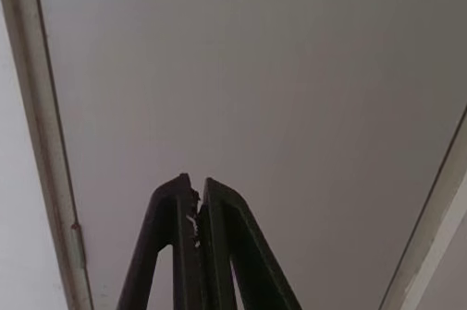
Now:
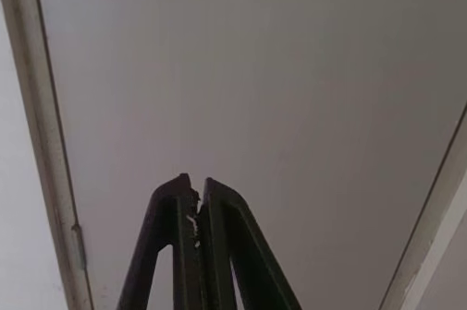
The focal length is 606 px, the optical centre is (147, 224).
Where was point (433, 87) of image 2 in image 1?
[434, 86]
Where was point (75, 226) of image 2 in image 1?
[75, 225]
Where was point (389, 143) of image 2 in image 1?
[390, 142]
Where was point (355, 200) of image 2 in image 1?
[355, 200]
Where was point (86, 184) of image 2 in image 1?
[86, 183]
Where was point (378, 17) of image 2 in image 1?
[379, 17]
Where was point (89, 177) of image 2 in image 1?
[88, 176]
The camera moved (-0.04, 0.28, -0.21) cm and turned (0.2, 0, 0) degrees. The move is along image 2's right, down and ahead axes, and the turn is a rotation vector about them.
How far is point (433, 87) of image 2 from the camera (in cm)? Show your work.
Match in image 1: (434, 86)
Lens distortion: small
With the camera's turn undone = (434, 86) rotated by (-0.2, 0, 0) degrees = (434, 88)
Parallax in x = 434 - 433 = 1 px, too small to triangulate
Depth ≈ 71.7 cm
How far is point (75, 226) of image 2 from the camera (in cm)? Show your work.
Match in image 1: (75, 225)
Lens distortion: small
With the camera's turn undone = (75, 225) rotated by (-0.2, 0, 0) degrees = (75, 227)
Parallax in y = 227 - 226 = 1 px, too small to triangulate
Depth ≈ 98.2 cm
